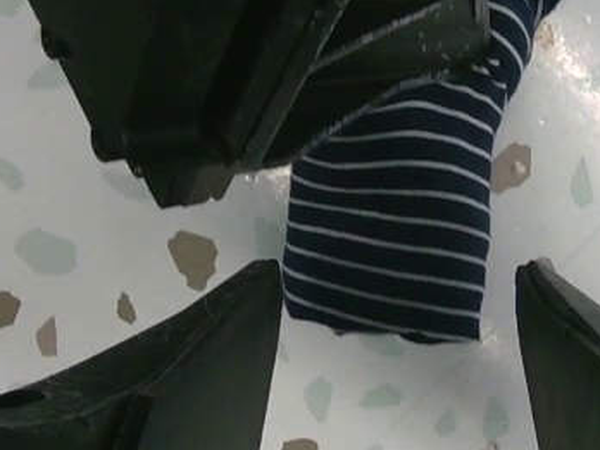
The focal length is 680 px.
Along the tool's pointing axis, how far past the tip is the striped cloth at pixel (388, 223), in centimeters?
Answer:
1.4
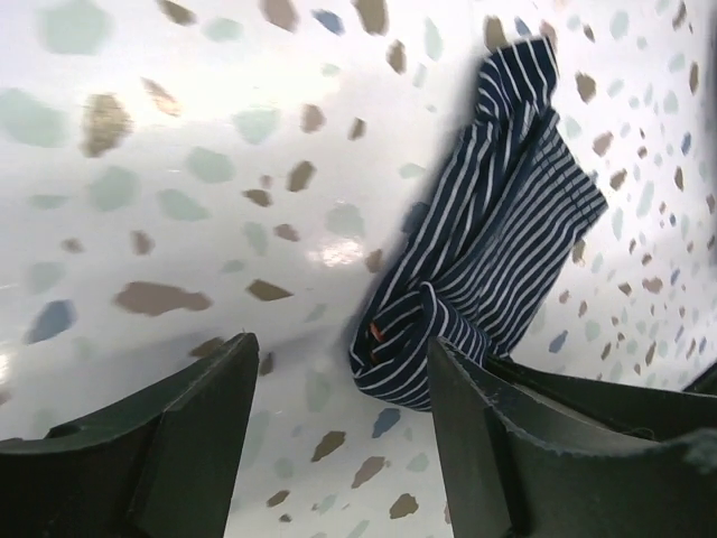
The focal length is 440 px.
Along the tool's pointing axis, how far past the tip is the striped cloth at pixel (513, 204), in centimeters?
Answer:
9.1
